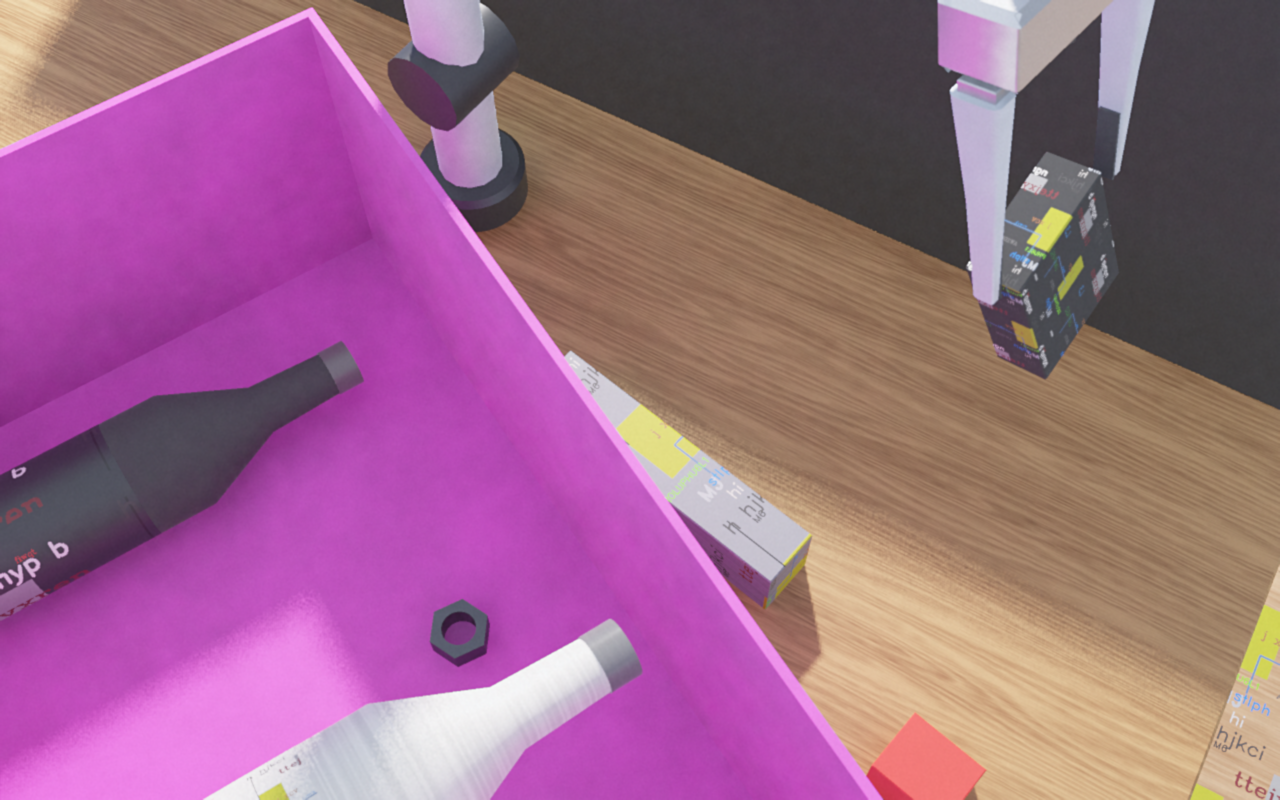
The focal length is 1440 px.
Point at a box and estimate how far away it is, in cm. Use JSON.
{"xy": [1051, 264], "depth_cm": 64.9}
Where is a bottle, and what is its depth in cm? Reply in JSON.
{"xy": [144, 474], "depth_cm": 83.8}
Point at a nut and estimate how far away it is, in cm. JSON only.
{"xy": [455, 616], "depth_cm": 85.8}
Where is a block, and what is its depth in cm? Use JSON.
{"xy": [923, 766], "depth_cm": 79.1}
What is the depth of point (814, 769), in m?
0.656
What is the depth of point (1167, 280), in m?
1.091
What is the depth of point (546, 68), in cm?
128.7
